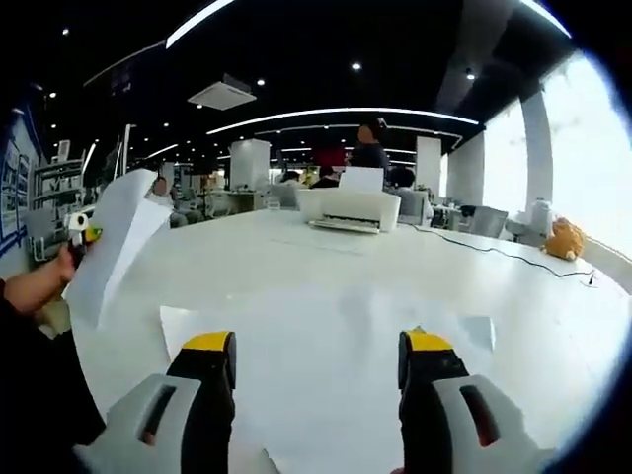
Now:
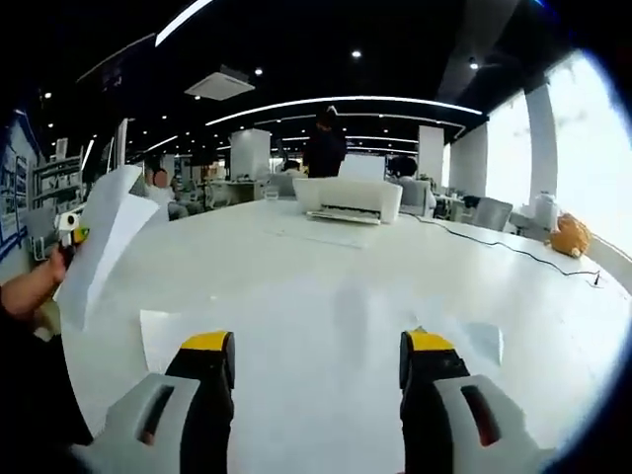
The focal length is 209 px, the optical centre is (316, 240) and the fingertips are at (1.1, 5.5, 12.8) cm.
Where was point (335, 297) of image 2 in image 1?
[337, 302]
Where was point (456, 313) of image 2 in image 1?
[454, 312]
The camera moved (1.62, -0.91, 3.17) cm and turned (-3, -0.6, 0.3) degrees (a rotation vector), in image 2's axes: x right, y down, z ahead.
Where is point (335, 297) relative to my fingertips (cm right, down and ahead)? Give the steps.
Same point in image 1: (337, 302)
Lens distortion: small
Corrected for the turn = (337, 302) rotated by (3, 0.6, -0.3) degrees = (339, 290)
Shift in y = 290 - 297 = -7 px, too small to triangulate
Estimated depth ≈ 28.4 cm
Right of the camera ≈ 2.6 cm
Down from the camera ≈ 8.1 cm
Offset = (right, down, depth) - fingertips = (2.6, 8.1, 28.4) - (1.1, 5.5, 12.8) = (1.5, 2.6, 15.6) cm
Is that point where the fingertips would close? no
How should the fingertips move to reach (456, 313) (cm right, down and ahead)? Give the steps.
Same point in image 1: (454, 312)
Lens distortion: too large to triangulate
Estimated depth ≈ 22.8 cm
Right of the camera ≈ 19.5 cm
Down from the camera ≈ 10.2 cm
Offset = (right, down, depth) - fingertips = (19.5, 10.2, 22.8) - (1.1, 5.5, 12.8) = (18.4, 4.7, 10.0) cm
Is that point where the fingertips would close? no
